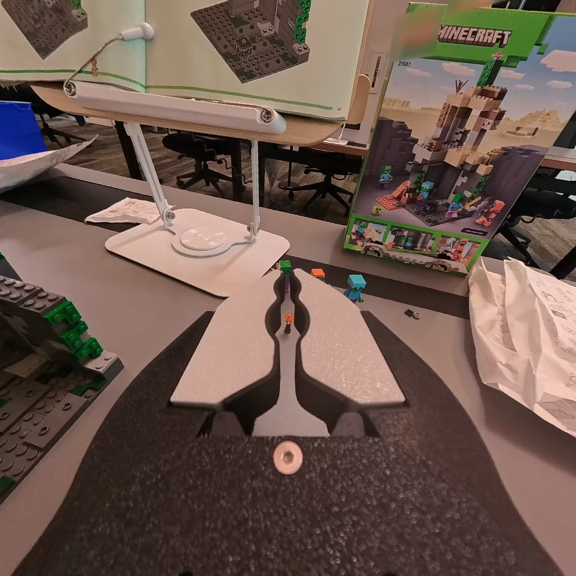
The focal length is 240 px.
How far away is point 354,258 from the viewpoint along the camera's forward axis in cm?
37.3

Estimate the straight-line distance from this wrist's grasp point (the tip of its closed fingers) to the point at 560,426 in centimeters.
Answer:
22.9

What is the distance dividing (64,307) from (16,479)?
0.101 metres

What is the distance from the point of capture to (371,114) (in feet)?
5.674

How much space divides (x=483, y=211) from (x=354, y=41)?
0.249 metres

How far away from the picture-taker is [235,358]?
0.249ft

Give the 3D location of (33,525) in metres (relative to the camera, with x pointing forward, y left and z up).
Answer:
(0.131, 0.138, -0.129)

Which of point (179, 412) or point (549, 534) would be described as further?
point (549, 534)

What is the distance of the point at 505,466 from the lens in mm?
174

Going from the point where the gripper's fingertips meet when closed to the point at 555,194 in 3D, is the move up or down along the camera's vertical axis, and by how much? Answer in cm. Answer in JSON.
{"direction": "up", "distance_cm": 54.9}

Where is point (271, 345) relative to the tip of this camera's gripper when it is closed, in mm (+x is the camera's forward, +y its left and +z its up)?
(-64, 6, -28)

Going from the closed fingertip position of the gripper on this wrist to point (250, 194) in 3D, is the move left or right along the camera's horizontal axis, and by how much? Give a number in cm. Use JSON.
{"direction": "left", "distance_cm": 36.3}

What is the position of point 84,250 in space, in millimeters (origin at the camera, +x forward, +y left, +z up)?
(323, 272, 50)

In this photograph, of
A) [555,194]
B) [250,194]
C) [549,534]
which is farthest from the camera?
[250,194]

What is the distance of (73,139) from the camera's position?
3.248 metres

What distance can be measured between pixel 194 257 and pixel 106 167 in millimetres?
3316

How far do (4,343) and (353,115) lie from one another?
1.683 meters

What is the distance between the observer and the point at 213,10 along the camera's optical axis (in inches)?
8.26

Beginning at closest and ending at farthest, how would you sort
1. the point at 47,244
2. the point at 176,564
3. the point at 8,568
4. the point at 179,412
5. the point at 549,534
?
the point at 176,564 → the point at 179,412 → the point at 8,568 → the point at 549,534 → the point at 47,244

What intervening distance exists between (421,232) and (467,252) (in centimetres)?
7.1

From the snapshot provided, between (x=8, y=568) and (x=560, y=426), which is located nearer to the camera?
(x=8, y=568)

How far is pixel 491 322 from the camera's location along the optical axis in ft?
0.837

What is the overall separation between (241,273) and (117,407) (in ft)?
0.837

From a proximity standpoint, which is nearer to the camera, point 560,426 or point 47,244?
point 560,426

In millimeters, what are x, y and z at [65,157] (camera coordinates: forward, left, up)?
(435, 399, 234)

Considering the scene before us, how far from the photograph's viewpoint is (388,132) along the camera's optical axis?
29.2 centimetres

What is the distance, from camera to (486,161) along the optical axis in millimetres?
285
